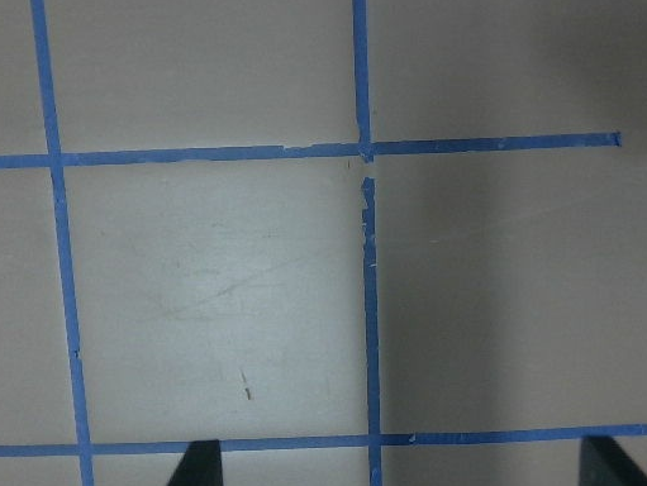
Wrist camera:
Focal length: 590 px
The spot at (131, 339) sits 483 millimeters from the camera.
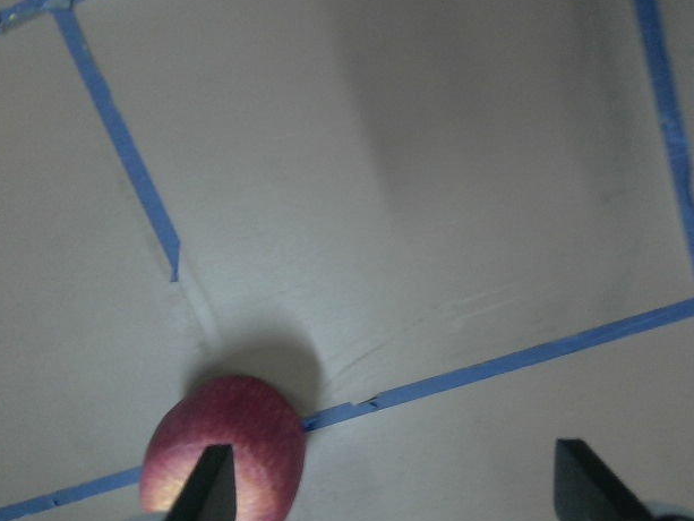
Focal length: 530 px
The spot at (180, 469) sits 233 millimeters from the camera.
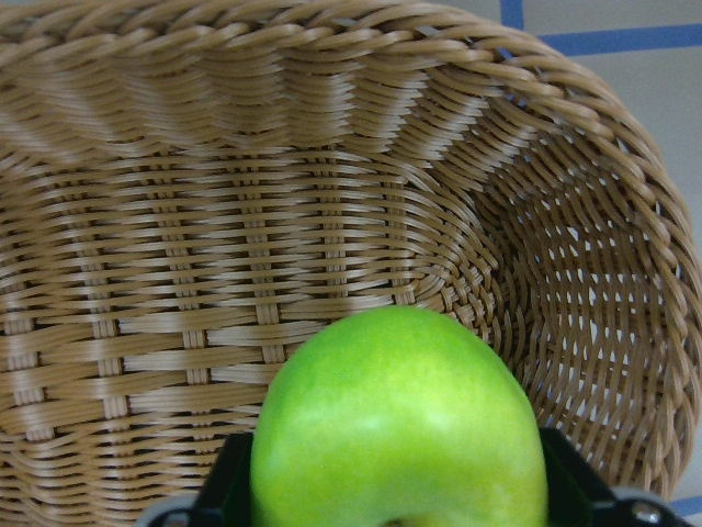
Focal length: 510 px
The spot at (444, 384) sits 126 millimeters from the camera.
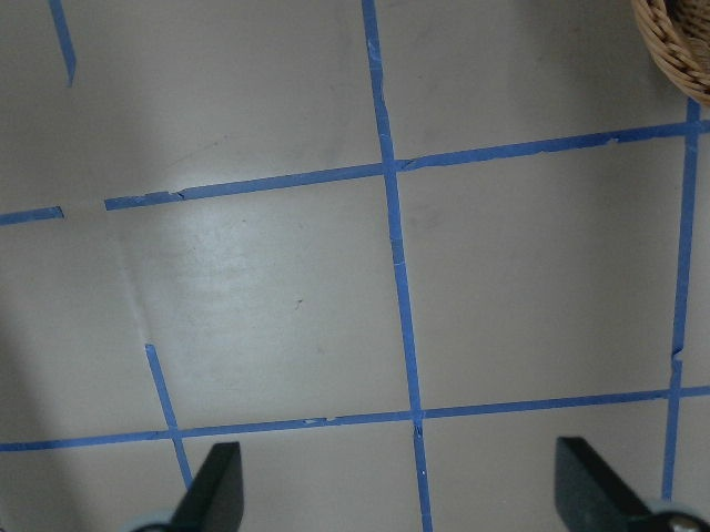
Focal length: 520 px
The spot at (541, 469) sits 509 millimeters from the camera.
